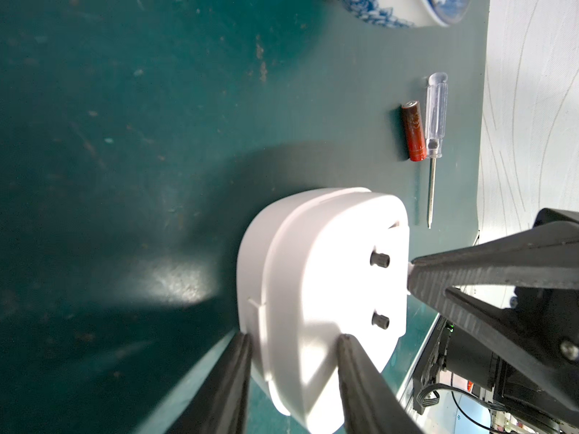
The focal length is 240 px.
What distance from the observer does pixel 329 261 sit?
0.267ft

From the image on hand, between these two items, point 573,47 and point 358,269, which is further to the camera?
point 573,47

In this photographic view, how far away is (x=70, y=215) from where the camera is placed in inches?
2.53

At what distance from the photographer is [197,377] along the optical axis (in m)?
0.096

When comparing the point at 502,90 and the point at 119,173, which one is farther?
the point at 502,90

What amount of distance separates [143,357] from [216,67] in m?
0.095

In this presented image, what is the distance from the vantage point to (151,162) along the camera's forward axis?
0.247 ft

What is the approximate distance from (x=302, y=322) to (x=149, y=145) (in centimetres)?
6.9

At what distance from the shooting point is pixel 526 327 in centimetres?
11.2

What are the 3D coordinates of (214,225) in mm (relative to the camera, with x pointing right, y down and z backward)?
(-28, 3, -92)

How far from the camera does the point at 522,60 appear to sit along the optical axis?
1.316ft

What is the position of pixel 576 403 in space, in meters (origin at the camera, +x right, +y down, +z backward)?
(0.121, 0.074, -0.101)

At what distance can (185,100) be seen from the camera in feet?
0.262

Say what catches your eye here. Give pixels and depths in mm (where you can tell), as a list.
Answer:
- clear-handled screwdriver (434, 124)
- red battery (413, 130): 195 mm
- alarm (309, 286): 76 mm

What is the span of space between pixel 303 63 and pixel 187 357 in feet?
0.415

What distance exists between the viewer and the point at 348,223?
86 millimetres

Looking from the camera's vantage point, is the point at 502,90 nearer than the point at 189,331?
No

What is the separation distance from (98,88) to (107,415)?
0.293 feet
